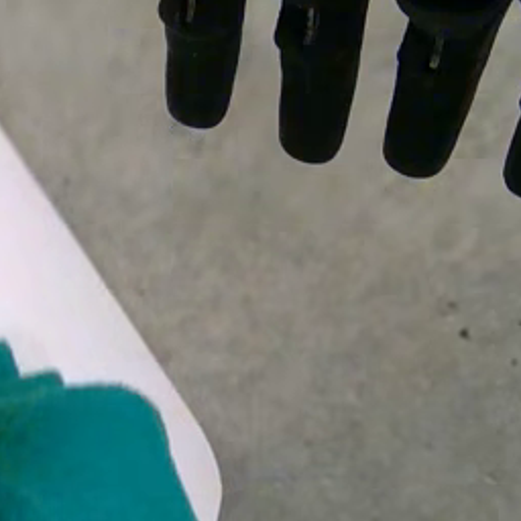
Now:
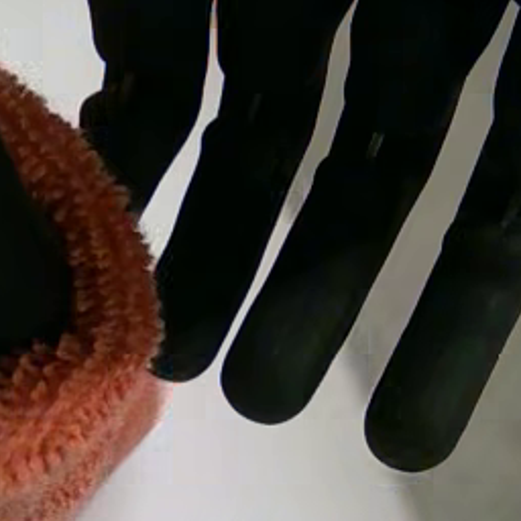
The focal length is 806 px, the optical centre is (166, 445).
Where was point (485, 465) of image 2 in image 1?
[147, 178]
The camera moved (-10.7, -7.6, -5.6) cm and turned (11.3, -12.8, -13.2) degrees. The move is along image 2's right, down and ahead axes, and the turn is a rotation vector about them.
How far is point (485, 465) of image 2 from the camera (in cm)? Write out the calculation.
Match in image 1: (147, 178)
Lens distortion: small
With the camera's turn undone = (147, 178) rotated by (-11.3, 12.8, 13.2) degrees = (368, 363)
Disparity in x = 368 - 485 = -117 px
Pixels from centre = 368 - 166 = 202 px
Depth = (focal length · move right - pixels from centre · move ahead) / disparity = (806 · (-10.7) - 202 · (-5.6)) / (-117) = (-8624.2 - (-1131.2)) / (-117) = -7493 / (-117) = 64.0 cm
